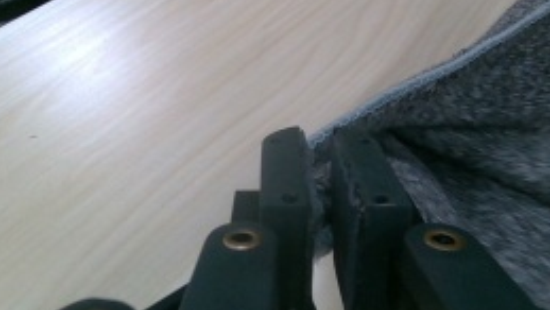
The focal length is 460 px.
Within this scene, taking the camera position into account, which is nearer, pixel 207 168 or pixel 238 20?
pixel 207 168

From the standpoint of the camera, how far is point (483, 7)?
1.271 ft

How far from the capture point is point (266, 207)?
0.077m

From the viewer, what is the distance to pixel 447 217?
0.727 feet

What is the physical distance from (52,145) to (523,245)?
28.0cm

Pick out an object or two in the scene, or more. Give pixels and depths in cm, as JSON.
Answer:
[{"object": "towel", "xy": [523, 139], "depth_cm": 23.7}]

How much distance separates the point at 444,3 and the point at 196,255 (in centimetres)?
29.9

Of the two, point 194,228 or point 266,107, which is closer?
point 194,228

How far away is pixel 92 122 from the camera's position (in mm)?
311

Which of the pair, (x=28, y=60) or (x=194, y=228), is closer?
(x=194, y=228)

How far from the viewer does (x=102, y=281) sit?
0.243 meters

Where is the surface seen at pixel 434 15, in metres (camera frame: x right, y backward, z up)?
(0.133, -0.380, 0.116)

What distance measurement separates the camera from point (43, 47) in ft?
1.179

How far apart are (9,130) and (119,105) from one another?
2.93 inches

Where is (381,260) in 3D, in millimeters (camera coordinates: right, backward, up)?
(18, -78, -18)

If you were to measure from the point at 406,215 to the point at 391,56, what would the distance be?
29.4cm

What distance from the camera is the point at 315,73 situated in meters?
0.339

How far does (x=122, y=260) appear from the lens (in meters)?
0.251
